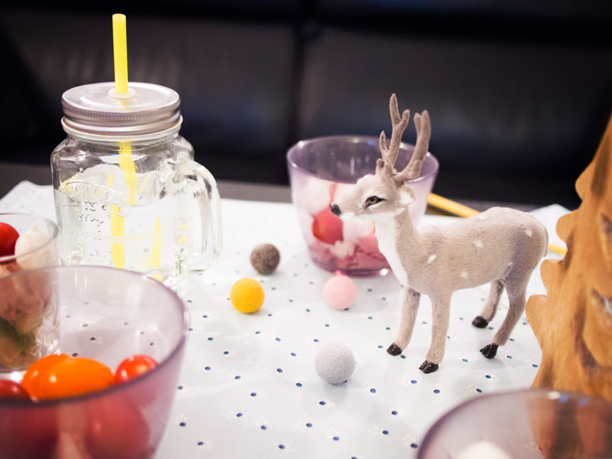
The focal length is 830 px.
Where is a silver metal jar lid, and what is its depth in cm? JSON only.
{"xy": [120, 109], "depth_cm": 52.5}
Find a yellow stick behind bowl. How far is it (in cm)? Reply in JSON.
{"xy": [470, 213], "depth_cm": 71.5}
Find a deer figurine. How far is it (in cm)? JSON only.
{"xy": [443, 245], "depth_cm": 49.9}
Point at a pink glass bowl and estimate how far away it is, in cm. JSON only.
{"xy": [334, 181], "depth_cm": 59.6}
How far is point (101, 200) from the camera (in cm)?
55.4
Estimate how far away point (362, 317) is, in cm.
57.2
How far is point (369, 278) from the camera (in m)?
0.627
